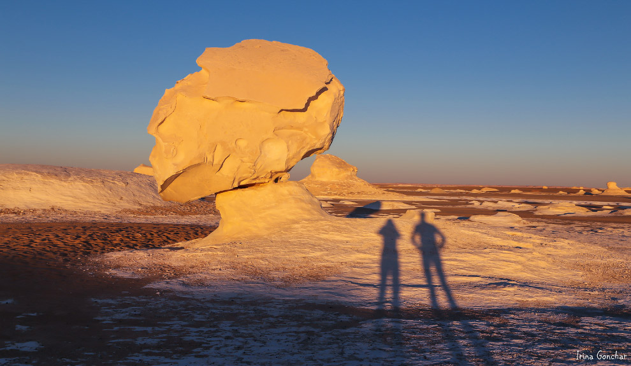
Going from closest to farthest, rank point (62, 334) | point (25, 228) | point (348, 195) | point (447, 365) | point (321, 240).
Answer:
point (447, 365) < point (62, 334) < point (321, 240) < point (25, 228) < point (348, 195)

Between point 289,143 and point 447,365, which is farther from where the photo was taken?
point 289,143

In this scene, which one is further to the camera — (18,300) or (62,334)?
(18,300)

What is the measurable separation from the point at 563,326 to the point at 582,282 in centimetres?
301

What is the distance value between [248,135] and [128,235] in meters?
5.81

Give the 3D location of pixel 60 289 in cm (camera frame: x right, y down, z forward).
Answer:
(-373, 156, 639)

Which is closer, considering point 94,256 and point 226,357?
point 226,357

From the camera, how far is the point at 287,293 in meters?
6.22

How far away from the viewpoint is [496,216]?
17.7 meters

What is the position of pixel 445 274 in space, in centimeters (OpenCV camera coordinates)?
(222, 157, 747)

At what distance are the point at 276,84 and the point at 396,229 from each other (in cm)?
423

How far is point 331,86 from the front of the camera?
9906 mm

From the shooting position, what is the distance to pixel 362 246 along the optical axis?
9.09 m

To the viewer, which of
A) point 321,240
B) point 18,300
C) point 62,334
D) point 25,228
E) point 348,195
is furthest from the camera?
point 348,195

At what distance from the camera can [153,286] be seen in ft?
21.5

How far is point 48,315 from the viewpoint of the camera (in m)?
5.06

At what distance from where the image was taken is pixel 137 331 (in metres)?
4.50

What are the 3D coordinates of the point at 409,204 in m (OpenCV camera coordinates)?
(6.87, 1.58, 31.94)

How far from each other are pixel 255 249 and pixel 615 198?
162 ft

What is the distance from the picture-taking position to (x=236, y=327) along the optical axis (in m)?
4.67

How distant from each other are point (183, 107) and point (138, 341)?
6.42 meters

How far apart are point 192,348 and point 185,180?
6535 mm

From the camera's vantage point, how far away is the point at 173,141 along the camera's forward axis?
9617mm
